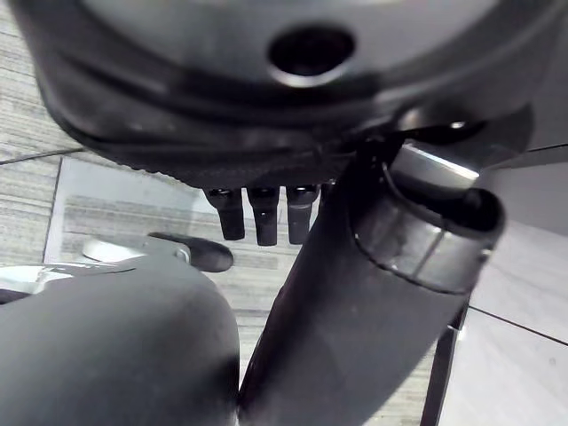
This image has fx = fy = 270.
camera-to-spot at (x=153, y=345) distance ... 0.104 m.
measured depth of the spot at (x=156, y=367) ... 0.096 m.
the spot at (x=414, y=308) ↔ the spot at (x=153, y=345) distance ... 0.097 m.
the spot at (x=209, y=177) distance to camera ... 0.091 m.
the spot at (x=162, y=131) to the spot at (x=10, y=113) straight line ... 0.723 m.
